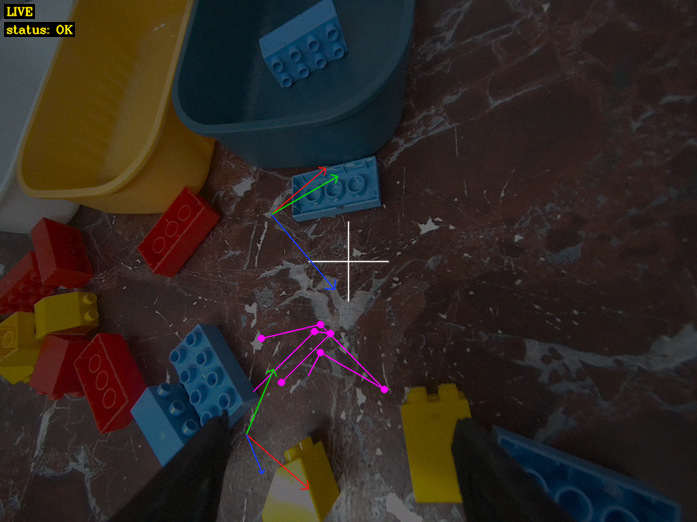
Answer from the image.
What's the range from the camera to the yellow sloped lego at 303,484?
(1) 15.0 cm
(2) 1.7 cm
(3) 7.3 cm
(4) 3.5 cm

(1) 15.0 cm

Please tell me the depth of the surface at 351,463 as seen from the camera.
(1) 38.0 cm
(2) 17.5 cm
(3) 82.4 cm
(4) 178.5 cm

(2) 17.5 cm

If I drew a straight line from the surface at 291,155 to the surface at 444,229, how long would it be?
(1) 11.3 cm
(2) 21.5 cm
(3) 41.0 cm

(1) 11.3 cm

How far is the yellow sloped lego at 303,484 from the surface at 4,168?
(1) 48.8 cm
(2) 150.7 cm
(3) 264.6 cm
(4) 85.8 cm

(1) 48.8 cm

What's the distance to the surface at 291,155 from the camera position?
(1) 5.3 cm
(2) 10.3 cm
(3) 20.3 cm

(3) 20.3 cm

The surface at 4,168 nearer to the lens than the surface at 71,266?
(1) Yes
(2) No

(2) No

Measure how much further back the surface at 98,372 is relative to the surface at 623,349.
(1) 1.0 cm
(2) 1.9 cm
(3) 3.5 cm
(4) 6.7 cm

(4) 6.7 cm

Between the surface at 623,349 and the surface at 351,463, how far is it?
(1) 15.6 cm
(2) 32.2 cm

(1) 15.6 cm

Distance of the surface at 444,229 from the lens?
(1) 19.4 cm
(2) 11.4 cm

(1) 19.4 cm

